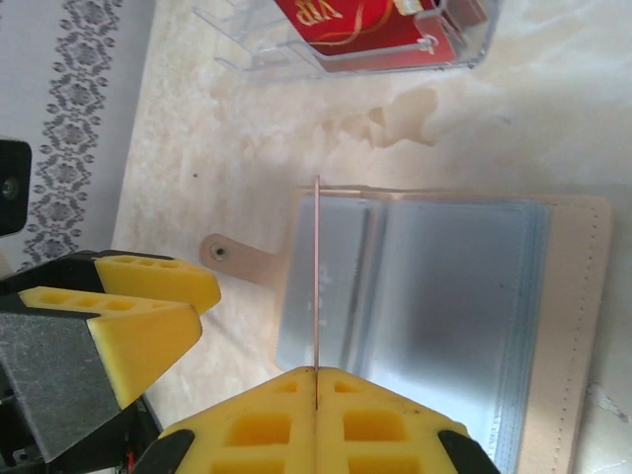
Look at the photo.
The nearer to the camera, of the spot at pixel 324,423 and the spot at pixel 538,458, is the spot at pixel 324,423.
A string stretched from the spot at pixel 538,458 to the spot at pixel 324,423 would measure 9 centimetres.
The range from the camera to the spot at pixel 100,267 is 19 centimetres.
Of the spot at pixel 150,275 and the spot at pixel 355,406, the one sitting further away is the spot at pixel 150,275.
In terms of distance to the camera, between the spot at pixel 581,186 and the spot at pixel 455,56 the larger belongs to the spot at pixel 455,56.
